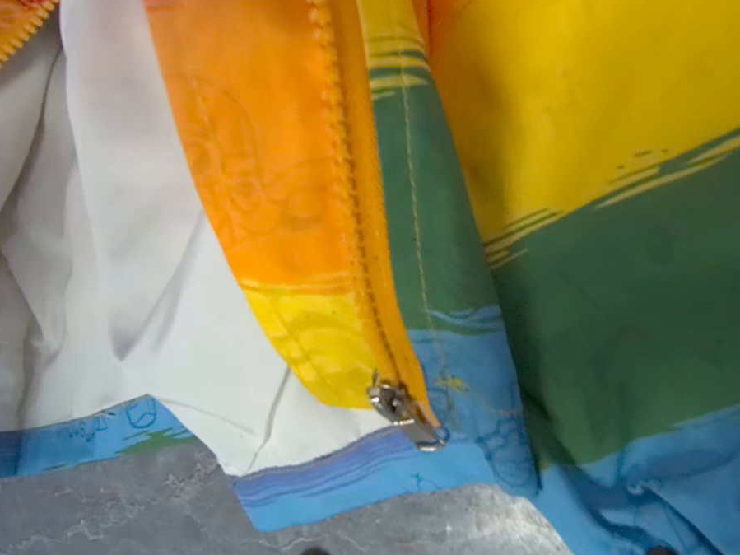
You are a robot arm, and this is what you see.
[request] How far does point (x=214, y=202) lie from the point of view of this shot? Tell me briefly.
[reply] 12.3cm, roughly.
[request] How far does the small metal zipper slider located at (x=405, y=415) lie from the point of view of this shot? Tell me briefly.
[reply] 14.3cm, roughly.
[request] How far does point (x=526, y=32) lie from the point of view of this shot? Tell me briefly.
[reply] 12.0cm, roughly.
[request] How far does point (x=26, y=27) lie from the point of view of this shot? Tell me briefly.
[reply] 24.1cm, roughly.
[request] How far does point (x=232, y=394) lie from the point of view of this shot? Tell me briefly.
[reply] 17.7cm, roughly.
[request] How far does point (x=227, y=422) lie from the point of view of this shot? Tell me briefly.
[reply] 18.4cm, roughly.
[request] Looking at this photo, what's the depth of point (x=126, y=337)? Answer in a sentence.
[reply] I'd say 19.8cm.
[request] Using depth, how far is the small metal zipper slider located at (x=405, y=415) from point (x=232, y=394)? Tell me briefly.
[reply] Around 5.9cm, point to point.
